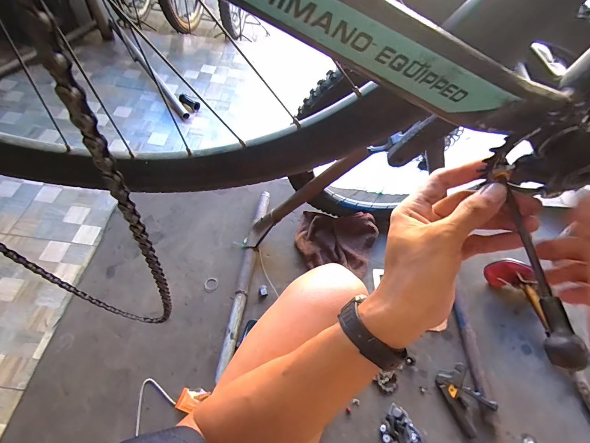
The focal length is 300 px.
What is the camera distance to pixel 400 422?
0.750m

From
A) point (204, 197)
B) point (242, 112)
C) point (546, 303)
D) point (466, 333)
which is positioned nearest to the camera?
point (546, 303)

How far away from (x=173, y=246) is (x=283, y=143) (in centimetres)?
80.8

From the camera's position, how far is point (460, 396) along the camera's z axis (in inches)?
32.56

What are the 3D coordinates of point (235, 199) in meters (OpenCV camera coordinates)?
(-0.217, -0.081, 1.115)

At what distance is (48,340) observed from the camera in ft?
2.618

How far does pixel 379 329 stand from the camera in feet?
0.836

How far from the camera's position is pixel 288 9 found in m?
0.117

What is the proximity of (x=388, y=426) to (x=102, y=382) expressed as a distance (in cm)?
72.9

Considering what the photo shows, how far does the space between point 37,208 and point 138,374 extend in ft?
2.112

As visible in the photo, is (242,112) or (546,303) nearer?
(546,303)

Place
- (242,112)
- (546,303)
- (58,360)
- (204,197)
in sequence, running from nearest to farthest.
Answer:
(546,303), (58,360), (204,197), (242,112)

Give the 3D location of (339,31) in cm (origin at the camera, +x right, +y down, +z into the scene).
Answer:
(1.9, -8.0, 12.7)

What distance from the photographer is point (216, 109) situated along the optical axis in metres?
1.438

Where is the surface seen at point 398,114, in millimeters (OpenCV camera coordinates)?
(84, -87, 247)

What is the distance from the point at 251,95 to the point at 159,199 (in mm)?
977

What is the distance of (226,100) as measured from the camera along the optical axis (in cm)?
151.5

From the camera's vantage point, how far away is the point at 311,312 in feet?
1.298

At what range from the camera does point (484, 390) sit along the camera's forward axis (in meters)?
0.820

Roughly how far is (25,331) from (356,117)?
1.004 metres

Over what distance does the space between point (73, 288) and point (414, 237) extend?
399 millimetres

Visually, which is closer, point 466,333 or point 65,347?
point 65,347

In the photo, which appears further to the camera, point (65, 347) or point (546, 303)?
point (65, 347)
